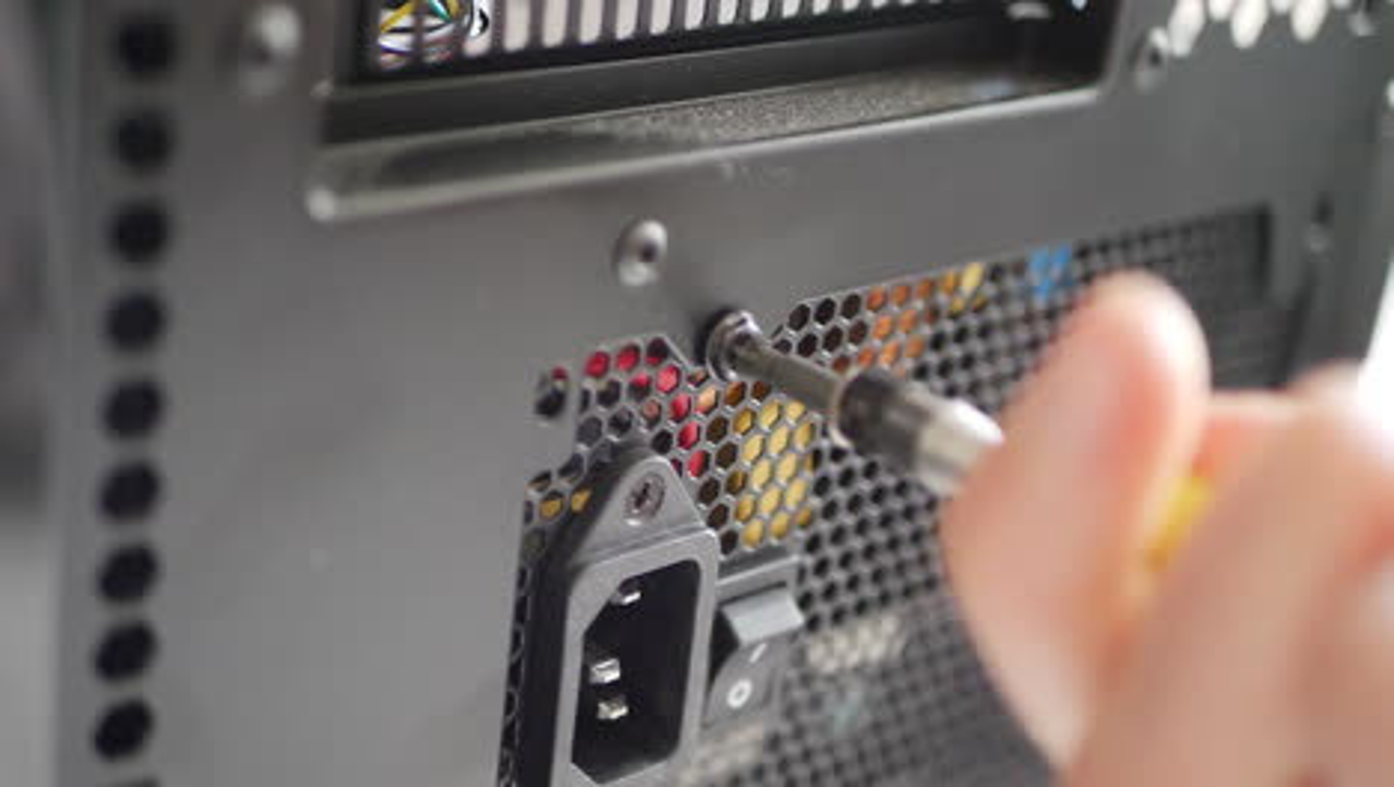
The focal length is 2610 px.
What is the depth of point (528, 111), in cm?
26.6
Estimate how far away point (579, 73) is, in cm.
27.1
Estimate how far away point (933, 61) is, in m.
0.310
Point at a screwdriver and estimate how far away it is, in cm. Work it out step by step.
Pixel: (912, 424)
Edges: (704, 347), (1186, 532)
Size in the image = √((1186 - 704)² + (532 - 347)²) = 516 px
Actual size ≈ 5.2 cm
Distance = focal length × actual size / size in the image = 2610 × 5.2 / 516 = 26.3 cm
